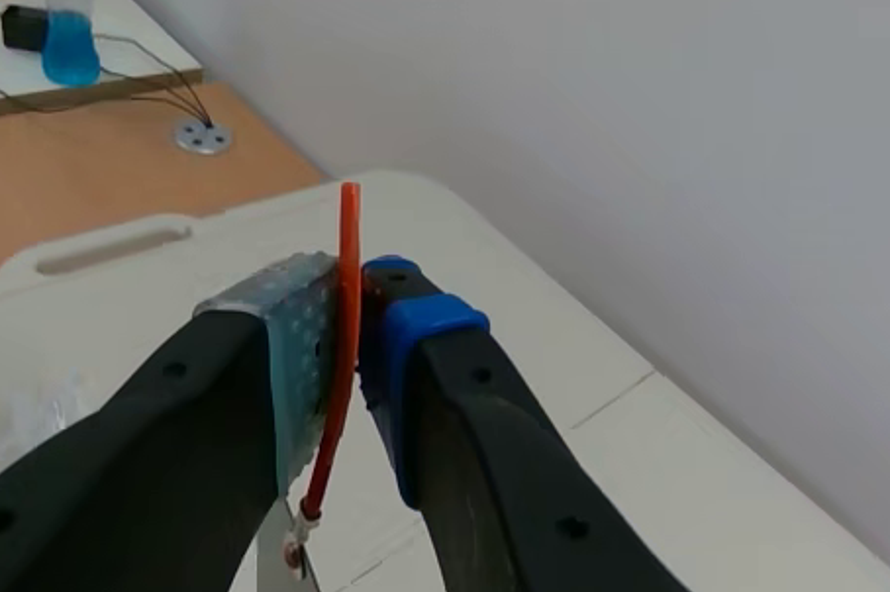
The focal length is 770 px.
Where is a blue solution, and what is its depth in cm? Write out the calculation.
Position in the image: (71, 61)
Endpoints: (70, 12), (70, 85)
Size in the image = 85 - 12 = 73 px
Real size: about 9.0 cm
Distance = focal length * real size / size in the image = 770 * 9.0 / 73 = 94.9 cm
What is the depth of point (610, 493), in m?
0.463
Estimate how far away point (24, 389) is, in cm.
40.9
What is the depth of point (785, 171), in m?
0.576
